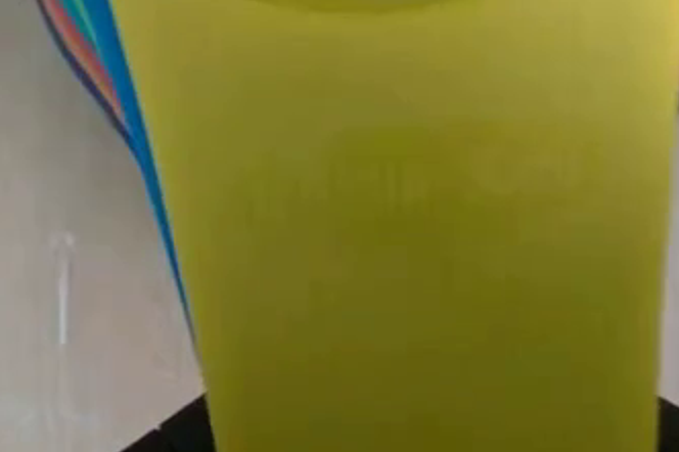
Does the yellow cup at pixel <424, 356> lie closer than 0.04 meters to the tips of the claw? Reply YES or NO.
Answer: NO
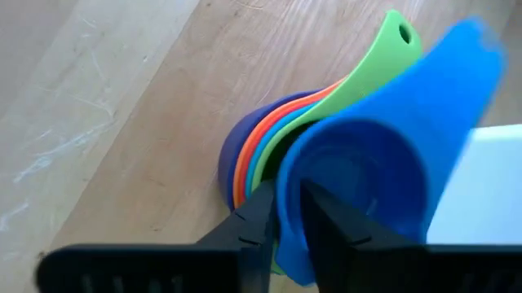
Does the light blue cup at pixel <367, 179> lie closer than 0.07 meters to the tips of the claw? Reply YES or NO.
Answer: YES
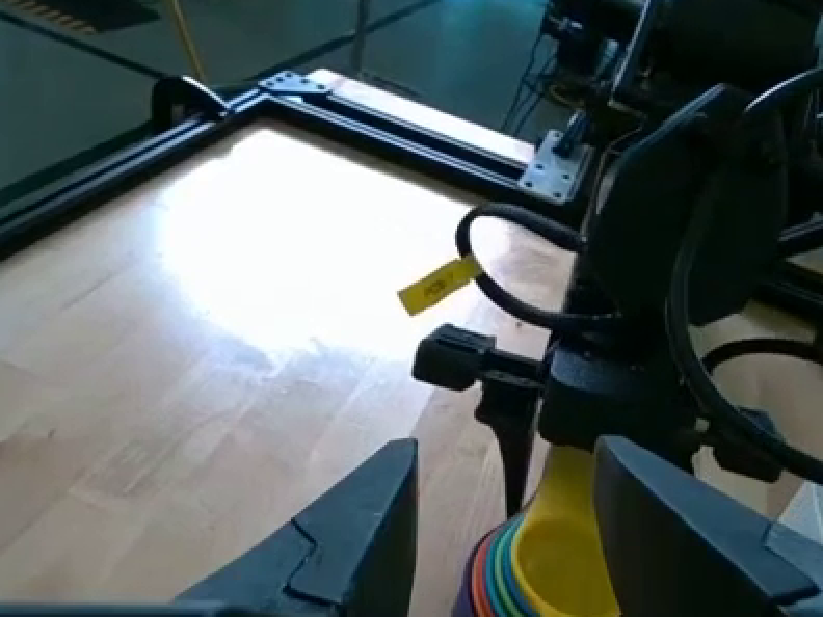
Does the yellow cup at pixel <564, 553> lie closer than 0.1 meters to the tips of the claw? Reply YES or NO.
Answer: NO
